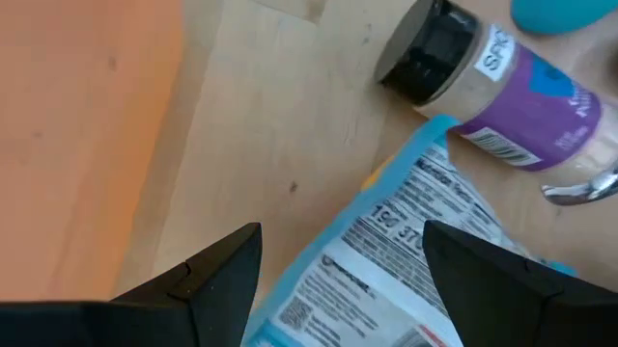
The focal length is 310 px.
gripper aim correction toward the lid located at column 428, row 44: Right 3.6 cm / up 6.3 cm.
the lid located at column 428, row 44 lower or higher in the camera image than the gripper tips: Higher.
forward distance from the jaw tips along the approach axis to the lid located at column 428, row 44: 3.7 cm.
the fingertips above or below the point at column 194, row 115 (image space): Below.
